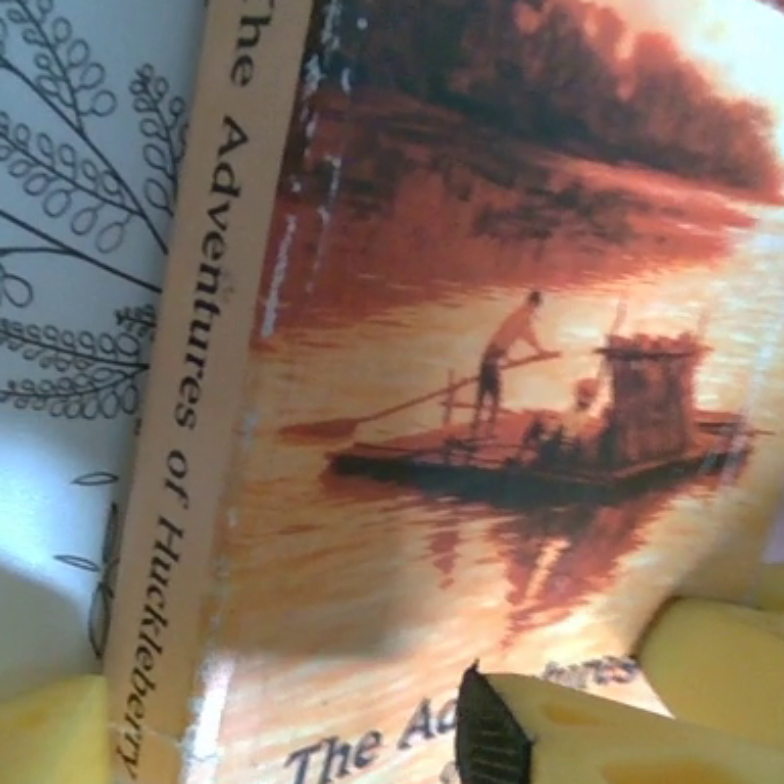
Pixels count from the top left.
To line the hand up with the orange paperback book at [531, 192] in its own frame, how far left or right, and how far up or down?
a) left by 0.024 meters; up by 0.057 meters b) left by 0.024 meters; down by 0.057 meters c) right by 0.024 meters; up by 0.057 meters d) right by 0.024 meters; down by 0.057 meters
c

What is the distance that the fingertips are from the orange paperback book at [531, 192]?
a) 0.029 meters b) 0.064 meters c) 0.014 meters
b

